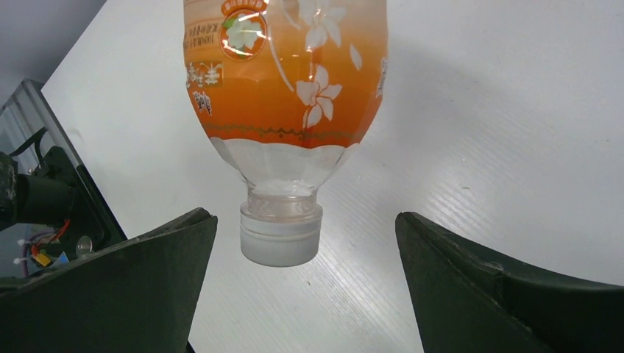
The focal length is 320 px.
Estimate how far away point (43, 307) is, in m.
0.05
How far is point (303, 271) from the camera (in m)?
0.30
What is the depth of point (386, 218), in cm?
28.6
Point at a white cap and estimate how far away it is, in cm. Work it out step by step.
Pixel: (278, 243)
Edge pixels: (241, 234), (320, 236)
Span in pixels = √((320 − 241)² + (236 − 234)²) = 79 px
Actual span ≈ 2.8 cm
Depth = focal length × actual span ÷ span in pixels = 320 × 2.8 ÷ 79 = 11.3 cm
